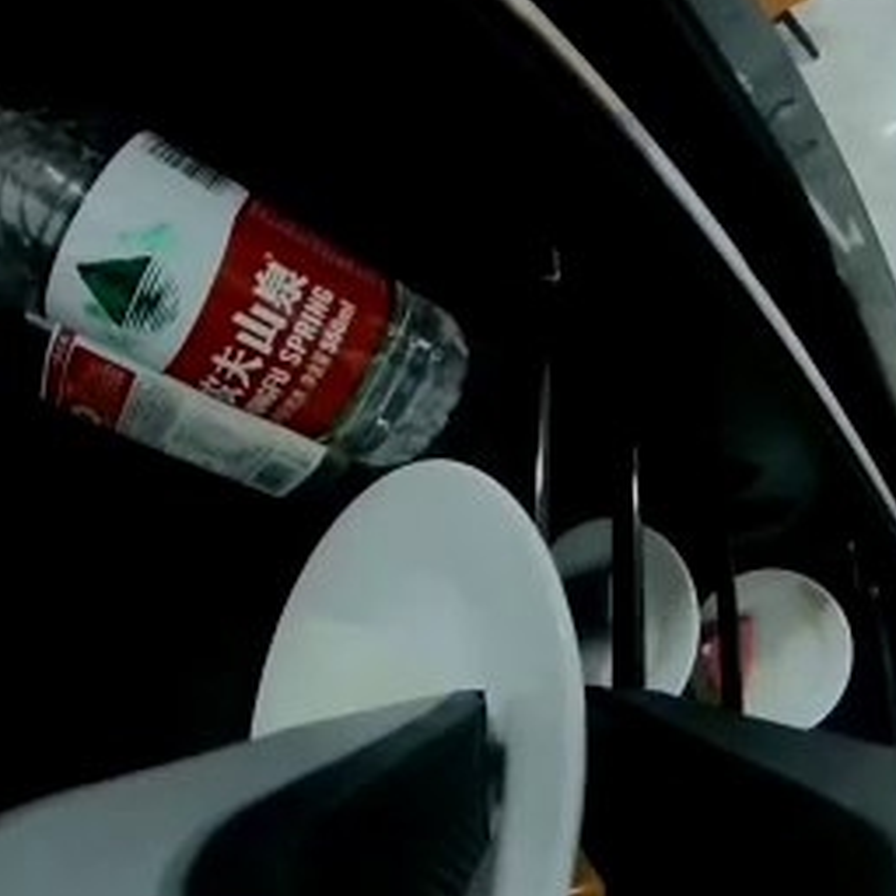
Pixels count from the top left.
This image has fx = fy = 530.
nearer to lens (the red label at (285, 334) / the white plate at (666, 589)): The red label
the red label at (285, 334) measured width: 4.7 cm
